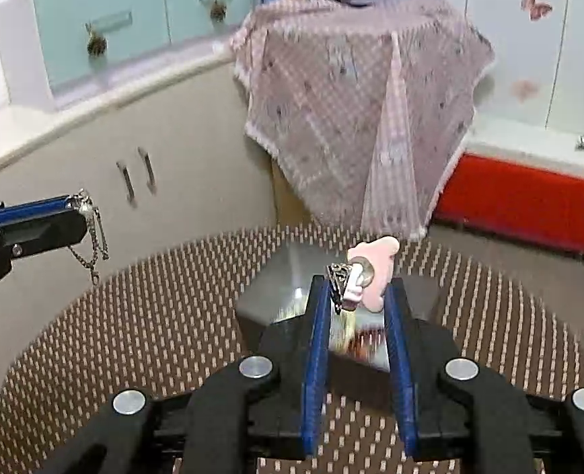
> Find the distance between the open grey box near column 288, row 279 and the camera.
Approx. 34.1 centimeters.
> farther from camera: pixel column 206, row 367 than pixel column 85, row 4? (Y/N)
N.
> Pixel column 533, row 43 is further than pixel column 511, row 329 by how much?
Approx. 90.2 centimeters.
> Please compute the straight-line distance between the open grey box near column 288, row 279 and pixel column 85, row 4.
Approx. 84.2 centimeters.
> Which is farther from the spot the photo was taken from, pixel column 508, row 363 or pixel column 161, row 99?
Pixel column 161, row 99.
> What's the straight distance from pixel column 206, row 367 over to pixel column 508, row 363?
Approx. 26.3 centimeters.
